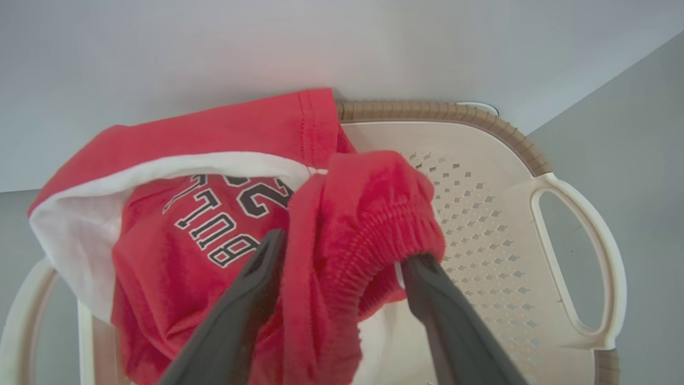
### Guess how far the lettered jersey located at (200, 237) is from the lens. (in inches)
6.2 in

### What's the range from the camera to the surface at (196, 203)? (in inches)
6.4 in

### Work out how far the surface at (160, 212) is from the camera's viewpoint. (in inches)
6.3 in

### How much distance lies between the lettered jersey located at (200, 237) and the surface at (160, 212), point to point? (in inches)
1.1 in

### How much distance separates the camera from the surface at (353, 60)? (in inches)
7.6 in

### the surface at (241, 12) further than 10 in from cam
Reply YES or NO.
NO

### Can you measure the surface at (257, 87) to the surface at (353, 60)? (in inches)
2.7 in

